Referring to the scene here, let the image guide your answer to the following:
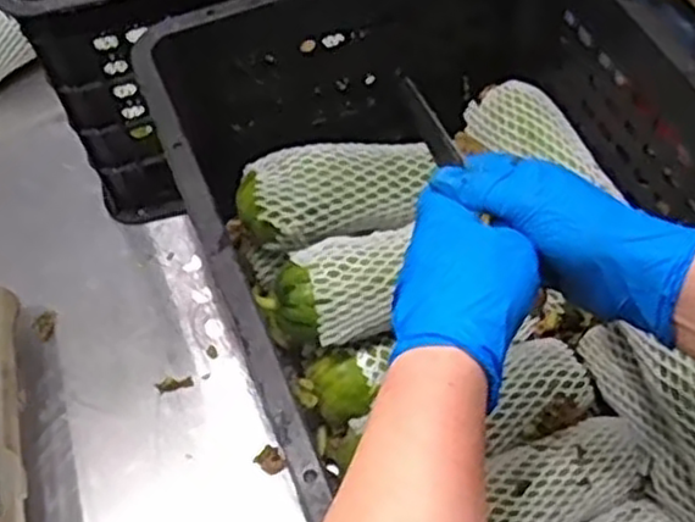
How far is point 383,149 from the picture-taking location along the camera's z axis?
2.454ft

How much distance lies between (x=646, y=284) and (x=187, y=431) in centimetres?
45.4

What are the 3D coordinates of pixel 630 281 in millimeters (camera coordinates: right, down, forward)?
(146, 11, 443)

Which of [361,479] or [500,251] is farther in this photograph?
[500,251]

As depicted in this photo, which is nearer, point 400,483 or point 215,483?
point 400,483

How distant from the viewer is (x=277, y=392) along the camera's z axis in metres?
0.458

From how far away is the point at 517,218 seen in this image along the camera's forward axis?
463 mm

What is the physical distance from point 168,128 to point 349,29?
0.841 feet

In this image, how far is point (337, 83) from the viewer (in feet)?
2.629

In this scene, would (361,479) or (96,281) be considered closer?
(361,479)

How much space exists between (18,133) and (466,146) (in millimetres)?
550

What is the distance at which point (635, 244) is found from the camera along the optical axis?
17.25 inches

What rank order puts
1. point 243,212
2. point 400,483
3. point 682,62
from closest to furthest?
point 400,483 < point 682,62 < point 243,212

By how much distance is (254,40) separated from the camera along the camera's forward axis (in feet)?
2.528

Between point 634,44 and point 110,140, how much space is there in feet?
1.507

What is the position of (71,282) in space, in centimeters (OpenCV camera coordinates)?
(-29.2, 2.3, 91.9)

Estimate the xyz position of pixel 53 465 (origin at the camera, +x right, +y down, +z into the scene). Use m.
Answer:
(-0.269, 0.187, 0.793)

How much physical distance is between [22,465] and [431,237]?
0.430m

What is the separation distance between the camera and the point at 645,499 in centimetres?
64.2

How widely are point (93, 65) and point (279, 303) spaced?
0.258 metres

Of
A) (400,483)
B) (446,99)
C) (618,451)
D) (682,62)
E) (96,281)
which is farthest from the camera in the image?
(96,281)

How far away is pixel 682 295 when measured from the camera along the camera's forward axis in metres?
0.433

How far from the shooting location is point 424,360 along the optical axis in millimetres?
408
